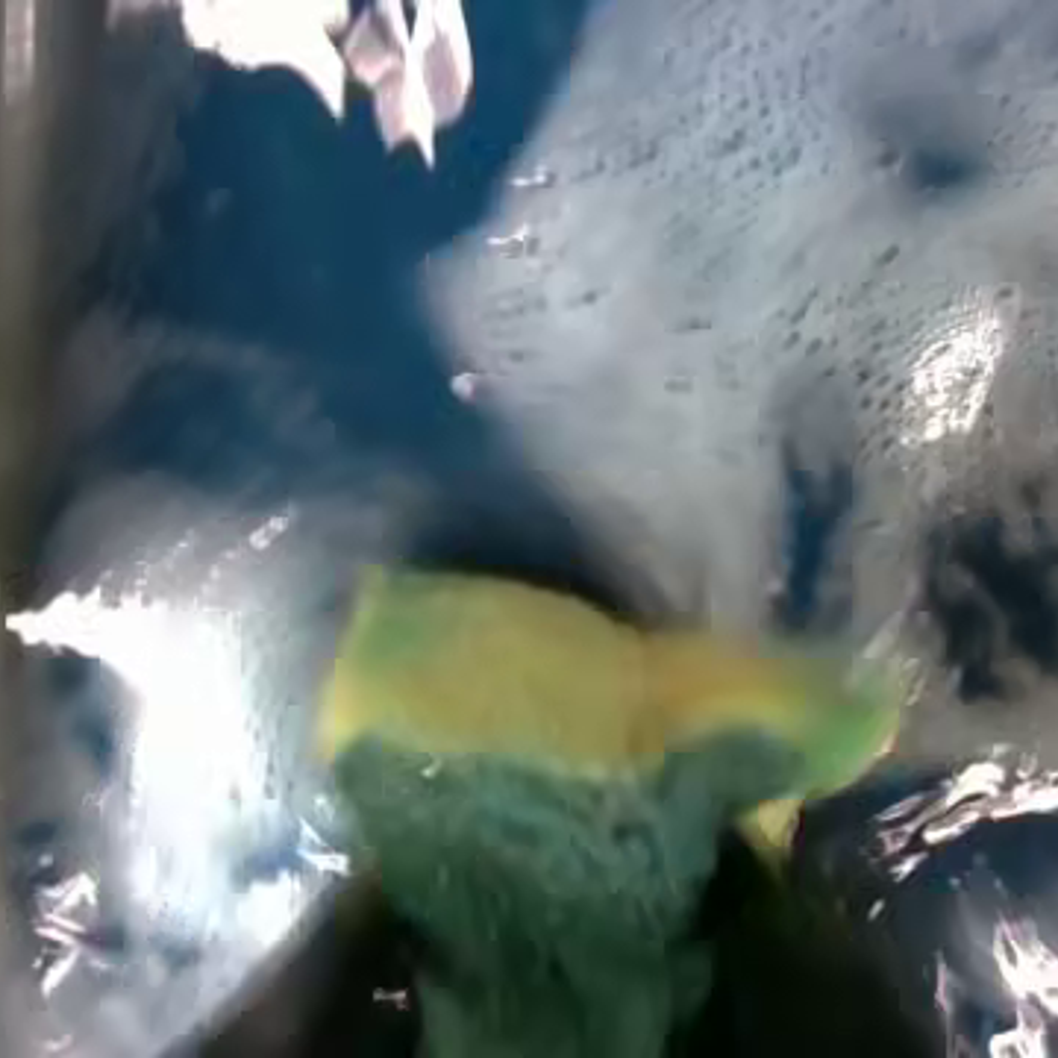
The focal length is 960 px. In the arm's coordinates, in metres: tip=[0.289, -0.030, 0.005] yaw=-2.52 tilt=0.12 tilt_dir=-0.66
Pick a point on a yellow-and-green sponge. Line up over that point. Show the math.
Yellow-and-green sponge: pixel (571, 733)
Spot straight below the gripper: (562, 867)
Offset right in the picture ≈ 0.001 m
Offset up in the picture ≈ 0.022 m
Picture right, in the arm's axes = (cos(yaw), sin(yaw)) = (cos(-2.52), sin(-2.52)) = (-0.813, -0.582)
Picture up, in the arm's axes = (-sin(yaw), cos(yaw)) = (0.582, -0.813)
Move = offset right * picture right + offset up * picture up = 0.001 * (-0.813, -0.582) + 0.022 * (0.582, -0.813) = (0.012, -0.018) m
New position = tip + move = (0.289, -0.030) + (0.012, -0.018) = (0.301, -0.048) m
Distance to move = sqrt(0.012^2 + (-0.018)^2) = 0.022 m
Lined up already (within 0.02 m)? 0.022 >= 0.02, so no
